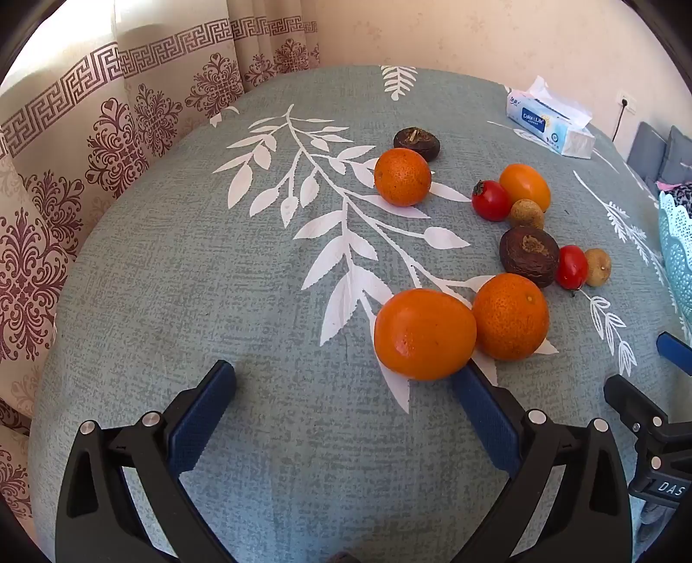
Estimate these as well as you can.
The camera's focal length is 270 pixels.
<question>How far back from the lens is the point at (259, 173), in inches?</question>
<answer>7.6 inches.</answer>
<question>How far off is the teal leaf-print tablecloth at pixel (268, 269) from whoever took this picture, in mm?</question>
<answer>143 millimeters.</answer>
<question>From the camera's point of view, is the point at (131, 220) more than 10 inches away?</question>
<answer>No.</answer>
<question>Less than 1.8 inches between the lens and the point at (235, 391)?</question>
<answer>No.</answer>
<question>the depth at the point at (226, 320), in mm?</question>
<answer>125 millimeters.</answer>
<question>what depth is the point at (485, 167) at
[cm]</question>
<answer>19.8 centimeters.</answer>
